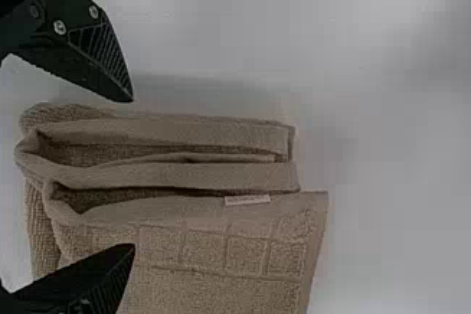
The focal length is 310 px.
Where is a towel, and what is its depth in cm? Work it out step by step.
Pixel: (232, 306)
Endpoints: (28, 219), (321, 243)
Span in the image = √((321 - 28)² + (243 - 219)²) = 294 px
Real span ≈ 20.1 cm
Distance from the camera = focal length · real span / span in the image = 310 · 20.1 / 294 = 21.2 cm
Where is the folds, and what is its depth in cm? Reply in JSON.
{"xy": [182, 173], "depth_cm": 19.4}
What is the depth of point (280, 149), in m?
0.211
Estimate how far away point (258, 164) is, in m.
0.204
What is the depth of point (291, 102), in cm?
23.4
